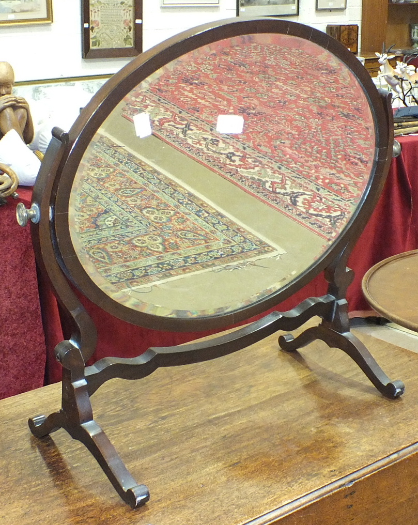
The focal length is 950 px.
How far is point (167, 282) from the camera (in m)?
1.179
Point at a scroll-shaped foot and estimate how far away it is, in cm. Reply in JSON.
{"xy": [350, 351], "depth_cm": 137.1}
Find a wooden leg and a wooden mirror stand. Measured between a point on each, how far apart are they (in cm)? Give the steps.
Wooden leg: pixel (89, 430), depth ≈ 116.9 cm
Wooden mirror stand: pixel (213, 346), depth ≈ 125.4 cm
Difference in the image plane ≈ 18.1 cm
Depth difference = 125.4 - 116.9 = 8.5 cm
Distance = √(difference in the image plane² + depth difference²) = √(18.1² + 8.5²) = 20.0 cm
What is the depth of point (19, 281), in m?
1.597
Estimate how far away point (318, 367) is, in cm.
144.7
